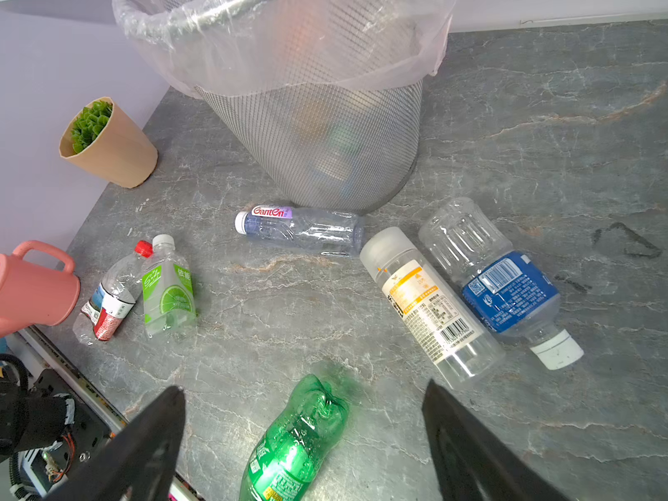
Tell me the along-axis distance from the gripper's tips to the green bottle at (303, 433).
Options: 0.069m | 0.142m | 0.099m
0.099m
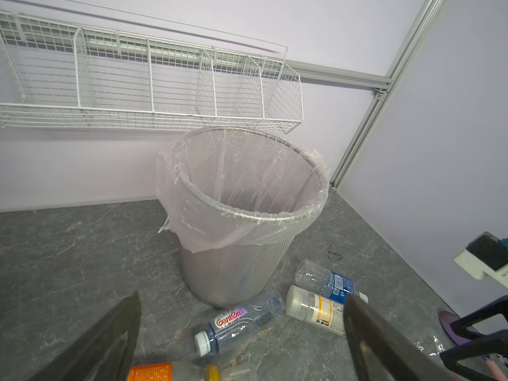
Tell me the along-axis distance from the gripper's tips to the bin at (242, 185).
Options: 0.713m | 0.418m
0.418m
